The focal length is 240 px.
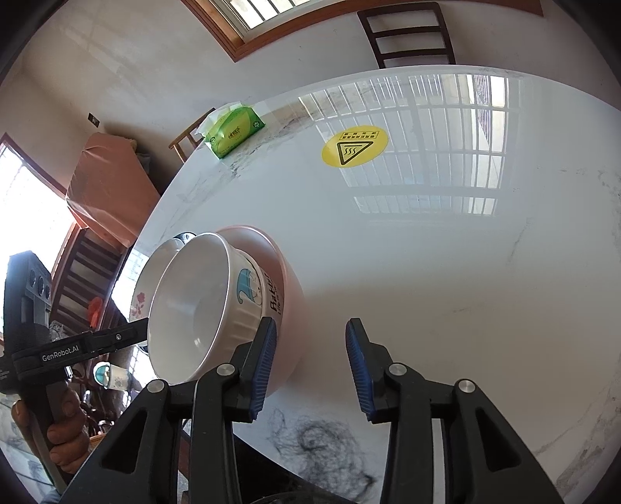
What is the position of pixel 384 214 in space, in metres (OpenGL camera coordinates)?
(0.073, 0.047, -0.221)

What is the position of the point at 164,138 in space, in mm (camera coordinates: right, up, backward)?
(-1207, 1042, -1525)

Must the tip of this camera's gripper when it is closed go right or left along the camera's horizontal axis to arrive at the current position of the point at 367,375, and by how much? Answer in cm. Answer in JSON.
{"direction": "right", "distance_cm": 1.9}

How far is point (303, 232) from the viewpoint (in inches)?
10.13

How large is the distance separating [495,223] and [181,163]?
227.0cm

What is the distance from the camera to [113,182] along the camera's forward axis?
4.797 ft

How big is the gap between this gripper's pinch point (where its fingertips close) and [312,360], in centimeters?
7.4

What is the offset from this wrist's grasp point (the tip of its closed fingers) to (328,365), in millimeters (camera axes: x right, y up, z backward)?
(15, -45, -51)

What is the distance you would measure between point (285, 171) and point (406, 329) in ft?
0.886

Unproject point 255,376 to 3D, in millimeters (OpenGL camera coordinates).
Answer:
(-19, -40, -77)

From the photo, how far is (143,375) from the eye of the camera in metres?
0.285

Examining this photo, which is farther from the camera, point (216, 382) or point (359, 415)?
point (359, 415)

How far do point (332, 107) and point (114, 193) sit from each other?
2.082m

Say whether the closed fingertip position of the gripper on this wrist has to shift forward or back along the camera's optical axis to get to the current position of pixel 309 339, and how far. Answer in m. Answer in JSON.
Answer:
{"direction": "forward", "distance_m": 0.070}

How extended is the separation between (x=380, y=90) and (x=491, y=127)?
225mm

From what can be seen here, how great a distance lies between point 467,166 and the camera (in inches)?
7.81

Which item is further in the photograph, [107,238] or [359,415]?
[107,238]

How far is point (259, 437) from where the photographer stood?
0.567 ft

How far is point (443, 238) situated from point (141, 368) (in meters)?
0.454

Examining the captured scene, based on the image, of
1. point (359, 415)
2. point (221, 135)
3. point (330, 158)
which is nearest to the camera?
point (359, 415)

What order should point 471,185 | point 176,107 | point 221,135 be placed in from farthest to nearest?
point 176,107 > point 221,135 > point 471,185

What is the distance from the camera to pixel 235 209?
345mm

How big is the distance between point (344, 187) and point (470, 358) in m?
0.216

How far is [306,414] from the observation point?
6.63 inches

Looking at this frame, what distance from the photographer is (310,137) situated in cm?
35.0

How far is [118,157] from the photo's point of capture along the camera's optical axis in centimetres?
144.4

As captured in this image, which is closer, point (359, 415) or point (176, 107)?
point (359, 415)
